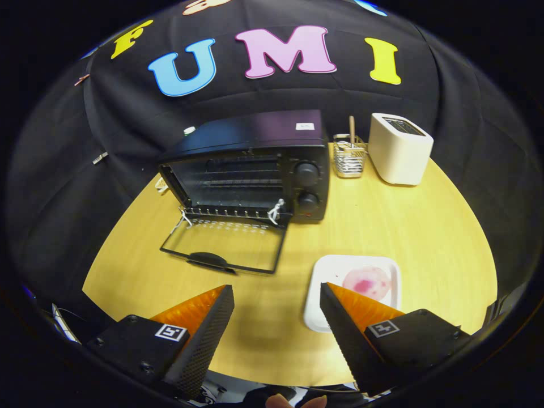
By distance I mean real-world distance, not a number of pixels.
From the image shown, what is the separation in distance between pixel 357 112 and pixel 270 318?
0.86 m

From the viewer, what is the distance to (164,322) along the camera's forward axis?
0.07m

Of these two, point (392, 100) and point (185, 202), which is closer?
point (185, 202)

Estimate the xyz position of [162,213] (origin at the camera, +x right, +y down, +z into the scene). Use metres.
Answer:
(-0.345, 0.030, 0.512)

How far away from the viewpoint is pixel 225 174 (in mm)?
487

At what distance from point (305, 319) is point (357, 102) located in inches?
33.32

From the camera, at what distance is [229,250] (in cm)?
36.6

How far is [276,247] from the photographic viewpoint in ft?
1.16

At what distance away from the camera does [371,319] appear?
7.2cm

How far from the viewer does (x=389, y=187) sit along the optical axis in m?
0.40

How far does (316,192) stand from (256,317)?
26.4 centimetres

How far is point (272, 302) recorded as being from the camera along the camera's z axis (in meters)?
0.27

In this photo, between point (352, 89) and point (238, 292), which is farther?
point (352, 89)

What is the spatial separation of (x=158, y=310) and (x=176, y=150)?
39.8 centimetres

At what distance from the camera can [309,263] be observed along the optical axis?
1.032 feet

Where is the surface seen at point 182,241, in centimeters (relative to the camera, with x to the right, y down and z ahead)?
(-21.8, 10.3, 40.8)

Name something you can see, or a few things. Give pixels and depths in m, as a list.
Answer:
- toaster oven (250, 170): 0.474 m

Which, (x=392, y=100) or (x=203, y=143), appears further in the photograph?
(x=392, y=100)
